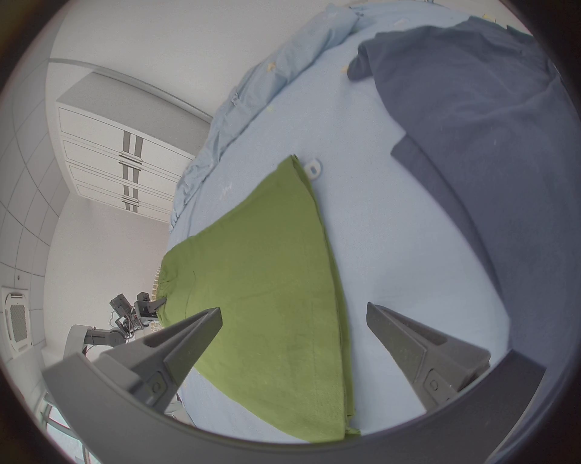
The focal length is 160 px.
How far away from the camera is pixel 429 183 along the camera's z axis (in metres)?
0.08

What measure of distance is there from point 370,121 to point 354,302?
0.17 meters

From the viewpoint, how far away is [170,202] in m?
1.61

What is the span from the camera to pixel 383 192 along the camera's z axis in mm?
107

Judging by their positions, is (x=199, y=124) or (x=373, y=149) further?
(x=199, y=124)

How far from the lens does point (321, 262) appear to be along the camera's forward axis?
125 millimetres

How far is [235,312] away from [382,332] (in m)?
0.16

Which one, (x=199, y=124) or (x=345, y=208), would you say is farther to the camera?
(x=199, y=124)

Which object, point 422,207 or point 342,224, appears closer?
point 422,207

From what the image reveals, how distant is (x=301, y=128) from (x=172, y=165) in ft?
4.82

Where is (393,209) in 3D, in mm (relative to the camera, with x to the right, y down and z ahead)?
(74, -17, 100)

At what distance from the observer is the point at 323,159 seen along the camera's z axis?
0.520ft

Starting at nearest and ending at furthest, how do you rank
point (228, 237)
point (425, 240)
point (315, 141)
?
point (425, 240) → point (315, 141) → point (228, 237)

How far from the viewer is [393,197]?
10.1cm

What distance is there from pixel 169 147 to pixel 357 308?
58.97 inches

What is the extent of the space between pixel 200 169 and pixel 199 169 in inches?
0.42

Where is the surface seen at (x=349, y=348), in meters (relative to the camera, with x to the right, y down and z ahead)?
(0.041, 0.080, 0.089)

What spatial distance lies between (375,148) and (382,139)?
0.01m

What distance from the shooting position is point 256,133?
1.069 feet

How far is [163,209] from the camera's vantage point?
67.98 inches

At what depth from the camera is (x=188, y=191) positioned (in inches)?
28.21

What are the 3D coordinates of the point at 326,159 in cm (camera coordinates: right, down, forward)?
(3.9, -7.8, 15.5)

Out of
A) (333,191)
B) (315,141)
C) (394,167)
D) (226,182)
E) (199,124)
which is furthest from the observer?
(199,124)
